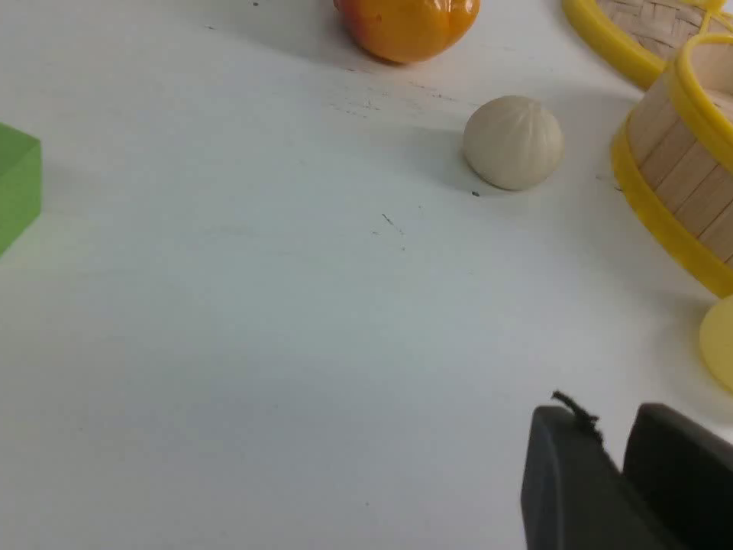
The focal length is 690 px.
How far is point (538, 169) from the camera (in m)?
0.345
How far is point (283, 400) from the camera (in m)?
0.231
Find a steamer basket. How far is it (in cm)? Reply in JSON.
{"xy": [699, 206], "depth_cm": 35.6}
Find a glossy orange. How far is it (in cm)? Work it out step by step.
Location: (407, 27)
Edge pixels: (350, 32), (466, 32)
Span in the image = 466 - 350 = 116 px
Real span ≈ 6.6 cm
Depth = focal length × real span / span in the image = 690 × 6.6 / 116 = 39.3 cm
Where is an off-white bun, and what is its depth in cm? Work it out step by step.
Location: (514, 143)
Edge pixels: (482, 104), (543, 180)
Span in the image = √((543 - 482)² + (180 - 104)²) = 97 px
Real span ≈ 4.9 cm
Depth = focal length × real span / span in the image = 690 × 4.9 / 97 = 34.9 cm
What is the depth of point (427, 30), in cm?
37.9
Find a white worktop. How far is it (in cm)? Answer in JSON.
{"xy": [226, 343], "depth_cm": 23.9}
